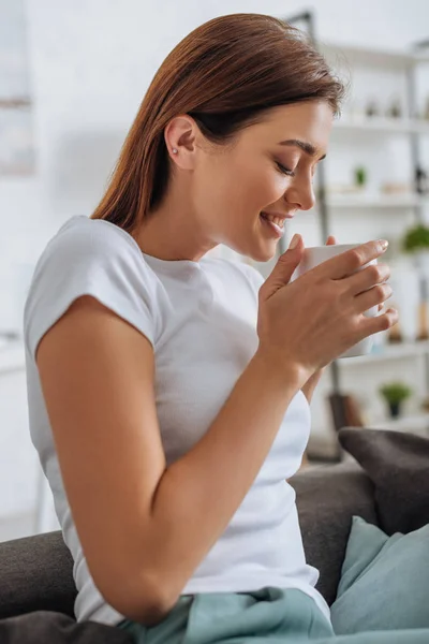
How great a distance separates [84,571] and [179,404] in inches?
8.6

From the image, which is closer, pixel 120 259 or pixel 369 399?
pixel 120 259

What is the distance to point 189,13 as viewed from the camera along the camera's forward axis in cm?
414

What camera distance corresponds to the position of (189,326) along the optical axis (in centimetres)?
104

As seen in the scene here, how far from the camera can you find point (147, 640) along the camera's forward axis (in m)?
0.92

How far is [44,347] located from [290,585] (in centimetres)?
40

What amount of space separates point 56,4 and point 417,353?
8.73 feet

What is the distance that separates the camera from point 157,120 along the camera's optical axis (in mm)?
1125

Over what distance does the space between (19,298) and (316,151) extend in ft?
8.71

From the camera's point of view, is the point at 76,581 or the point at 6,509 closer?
the point at 76,581

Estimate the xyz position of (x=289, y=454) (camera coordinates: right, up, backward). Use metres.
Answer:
(0.09, -0.16, -1.10)

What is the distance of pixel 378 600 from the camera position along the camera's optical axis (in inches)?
46.0

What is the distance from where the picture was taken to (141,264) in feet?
3.32

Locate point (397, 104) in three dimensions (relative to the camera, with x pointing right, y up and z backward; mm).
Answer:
(978, 1162, -4754)

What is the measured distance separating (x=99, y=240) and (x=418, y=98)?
4448mm

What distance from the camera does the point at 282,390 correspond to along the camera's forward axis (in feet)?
3.06

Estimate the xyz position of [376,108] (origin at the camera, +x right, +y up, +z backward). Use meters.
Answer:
(0.87, 1.14, -4.77)

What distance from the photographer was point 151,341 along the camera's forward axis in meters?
0.95

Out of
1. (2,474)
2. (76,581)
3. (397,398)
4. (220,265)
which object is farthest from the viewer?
(397,398)

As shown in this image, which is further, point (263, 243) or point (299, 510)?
point (299, 510)

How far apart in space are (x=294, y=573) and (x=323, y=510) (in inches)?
13.6

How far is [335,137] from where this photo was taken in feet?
15.3

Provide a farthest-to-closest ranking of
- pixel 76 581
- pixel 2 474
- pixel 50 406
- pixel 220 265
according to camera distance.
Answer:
pixel 2 474
pixel 220 265
pixel 76 581
pixel 50 406
